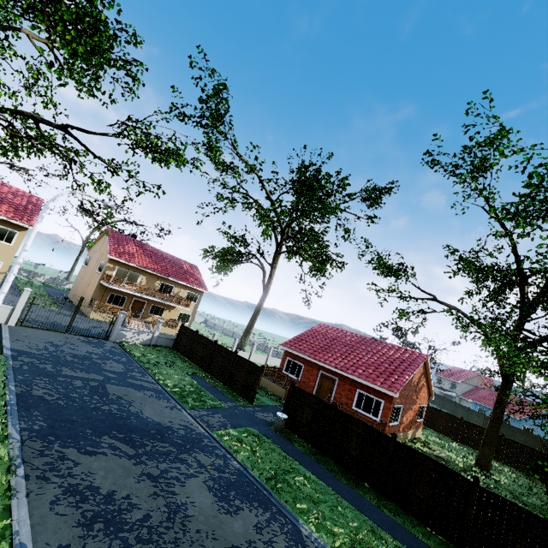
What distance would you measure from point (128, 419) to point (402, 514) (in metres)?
11.9

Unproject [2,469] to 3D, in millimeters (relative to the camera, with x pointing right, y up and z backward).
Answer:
(-6808, -4915, -6883)

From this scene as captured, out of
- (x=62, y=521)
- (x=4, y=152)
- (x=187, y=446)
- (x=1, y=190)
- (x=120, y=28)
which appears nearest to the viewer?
(x=62, y=521)

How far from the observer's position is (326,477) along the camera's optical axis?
12.1 metres

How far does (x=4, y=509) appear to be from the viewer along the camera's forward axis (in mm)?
6066

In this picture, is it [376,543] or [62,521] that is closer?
[62,521]

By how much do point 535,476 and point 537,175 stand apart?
8710 millimetres

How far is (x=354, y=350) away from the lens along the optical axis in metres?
23.6

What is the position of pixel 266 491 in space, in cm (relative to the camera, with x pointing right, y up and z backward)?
(-26, -785, -987)

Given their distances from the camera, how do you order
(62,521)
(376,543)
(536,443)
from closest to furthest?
1. (62,521)
2. (376,543)
3. (536,443)

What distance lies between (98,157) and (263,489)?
16620mm

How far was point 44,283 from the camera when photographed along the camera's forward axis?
40.0 m

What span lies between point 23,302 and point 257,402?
16.9 meters

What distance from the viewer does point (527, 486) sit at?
20.7 metres

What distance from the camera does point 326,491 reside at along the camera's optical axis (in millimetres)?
10914

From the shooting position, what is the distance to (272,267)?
132 ft

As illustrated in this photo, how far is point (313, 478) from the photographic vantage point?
11.5m

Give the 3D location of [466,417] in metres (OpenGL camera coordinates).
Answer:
(33.72, -25.16, -48.06)

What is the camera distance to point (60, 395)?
37.7 feet

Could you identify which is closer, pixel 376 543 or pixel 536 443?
pixel 376 543

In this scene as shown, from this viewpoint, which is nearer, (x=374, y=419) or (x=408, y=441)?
(x=374, y=419)

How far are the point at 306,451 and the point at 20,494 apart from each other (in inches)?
437

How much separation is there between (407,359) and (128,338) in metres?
23.1
